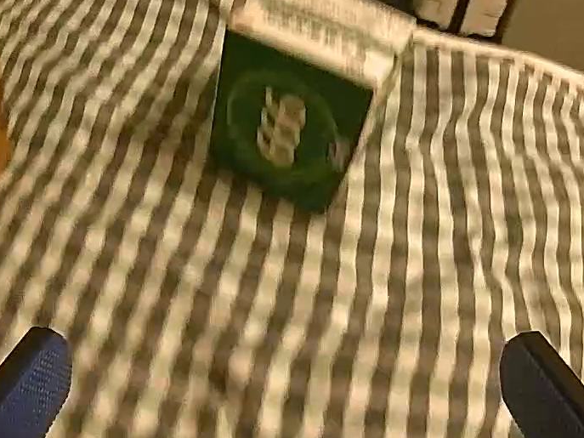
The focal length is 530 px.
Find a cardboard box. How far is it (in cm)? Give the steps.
Location: (311, 53)
Endpoints: (223, 50), (371, 119)
Size in pixels = √((371 − 223)² + (119 − 50)²) = 163 px
Actual size ≈ 7.2 cm
Depth = focal length × actual size ÷ size in pixels = 530 × 7.2 ÷ 163 = 23.4 cm
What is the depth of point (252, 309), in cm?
21.1
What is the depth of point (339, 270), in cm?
23.0
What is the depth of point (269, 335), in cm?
20.4
